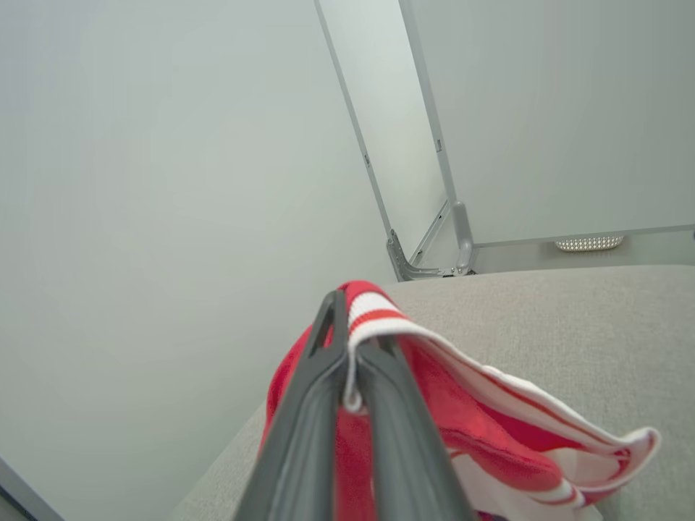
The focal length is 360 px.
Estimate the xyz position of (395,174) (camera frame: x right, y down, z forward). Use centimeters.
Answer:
(16.2, -29.1, 119.5)

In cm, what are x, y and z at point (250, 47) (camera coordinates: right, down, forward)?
(-19.8, -43.3, 72.5)

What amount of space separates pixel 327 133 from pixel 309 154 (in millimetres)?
100

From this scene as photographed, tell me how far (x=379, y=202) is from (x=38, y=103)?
0.817 metres

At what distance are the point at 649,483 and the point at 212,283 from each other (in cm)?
62.0

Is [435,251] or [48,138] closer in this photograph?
[48,138]

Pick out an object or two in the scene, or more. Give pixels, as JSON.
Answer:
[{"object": "garment", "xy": [475, 406]}]

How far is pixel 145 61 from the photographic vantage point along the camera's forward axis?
55.7cm

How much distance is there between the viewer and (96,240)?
0.492m

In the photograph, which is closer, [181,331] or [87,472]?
[87,472]

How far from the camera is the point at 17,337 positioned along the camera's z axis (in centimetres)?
41.4

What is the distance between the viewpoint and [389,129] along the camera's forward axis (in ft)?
3.797

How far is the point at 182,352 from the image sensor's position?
0.582 m

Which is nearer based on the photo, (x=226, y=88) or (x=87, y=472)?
(x=87, y=472)

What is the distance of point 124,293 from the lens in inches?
20.31

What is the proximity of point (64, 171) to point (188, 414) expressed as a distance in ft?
1.349

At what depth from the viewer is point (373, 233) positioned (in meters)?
1.075

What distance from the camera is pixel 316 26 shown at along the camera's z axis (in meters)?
0.895
